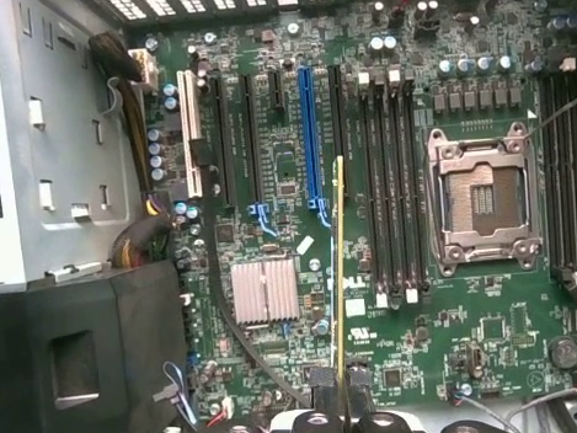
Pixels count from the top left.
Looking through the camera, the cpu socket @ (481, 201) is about 330 mm away.
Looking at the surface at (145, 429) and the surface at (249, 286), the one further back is the surface at (249, 286).
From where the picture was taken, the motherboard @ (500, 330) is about 333 mm away.
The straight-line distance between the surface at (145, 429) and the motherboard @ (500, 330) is 241 mm.
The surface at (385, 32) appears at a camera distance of 336 mm.
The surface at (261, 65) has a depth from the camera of 344 mm.
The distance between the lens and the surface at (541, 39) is 327 mm.
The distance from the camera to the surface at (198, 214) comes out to 346 mm.
